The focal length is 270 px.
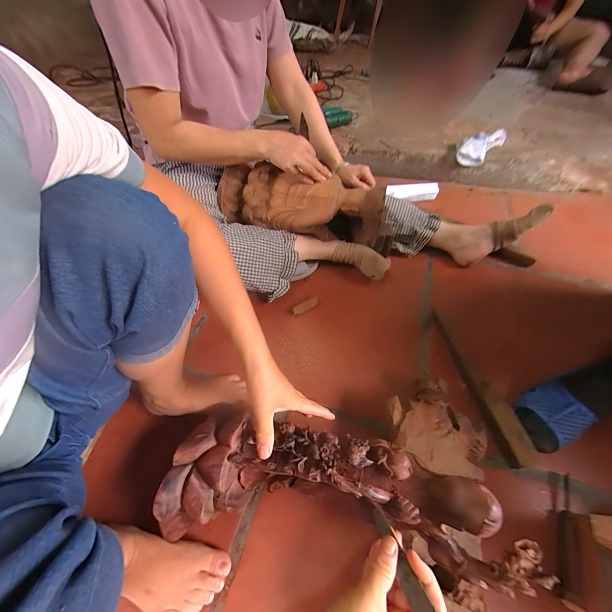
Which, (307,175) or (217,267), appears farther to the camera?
(307,175)

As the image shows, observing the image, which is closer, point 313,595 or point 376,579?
point 376,579

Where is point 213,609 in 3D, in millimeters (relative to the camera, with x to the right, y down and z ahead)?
(-124, 410, 369)

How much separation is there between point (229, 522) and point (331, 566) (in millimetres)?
162

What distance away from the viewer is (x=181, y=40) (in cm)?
48.5

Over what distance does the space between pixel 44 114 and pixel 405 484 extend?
1.540 ft

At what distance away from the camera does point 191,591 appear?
1.182 ft

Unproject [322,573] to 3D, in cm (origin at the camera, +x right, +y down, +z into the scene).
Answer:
(2.3, 38.0, 38.8)

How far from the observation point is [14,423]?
9.99 inches

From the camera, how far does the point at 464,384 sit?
55.5cm

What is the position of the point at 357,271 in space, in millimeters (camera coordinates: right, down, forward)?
(142, -94, 749)

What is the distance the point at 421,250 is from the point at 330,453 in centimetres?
63.1

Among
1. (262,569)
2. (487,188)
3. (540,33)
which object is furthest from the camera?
(540,33)

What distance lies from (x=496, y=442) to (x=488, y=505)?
24.4 cm

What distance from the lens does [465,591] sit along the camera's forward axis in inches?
12.37

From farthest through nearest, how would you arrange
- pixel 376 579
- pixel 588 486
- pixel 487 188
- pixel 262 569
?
pixel 487 188 > pixel 588 486 > pixel 262 569 > pixel 376 579

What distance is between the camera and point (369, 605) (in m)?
0.225

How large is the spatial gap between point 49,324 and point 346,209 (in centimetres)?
56.8

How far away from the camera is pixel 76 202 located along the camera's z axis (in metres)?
0.186

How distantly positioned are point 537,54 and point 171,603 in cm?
279.8

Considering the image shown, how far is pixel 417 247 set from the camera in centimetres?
76.6

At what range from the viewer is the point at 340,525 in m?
0.423

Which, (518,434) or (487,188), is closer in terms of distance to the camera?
(518,434)
